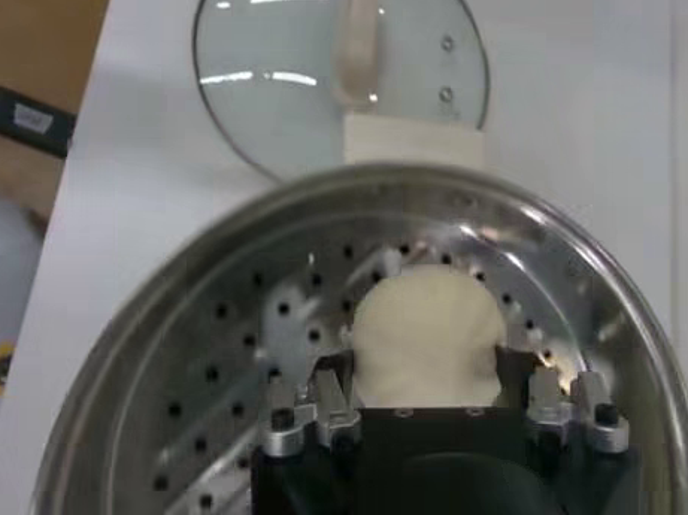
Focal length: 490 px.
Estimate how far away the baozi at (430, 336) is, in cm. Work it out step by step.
Real size ≈ 7.6 cm
Edge pixels: (351, 336), (506, 336)
Apparent size = 506 − 351 = 155 px
Depth = focal length × real size ÷ apparent size = 490 × 7.6 ÷ 155 = 24.0 cm
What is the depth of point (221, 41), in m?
0.454
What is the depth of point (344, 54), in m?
0.420
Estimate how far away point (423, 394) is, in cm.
23.1
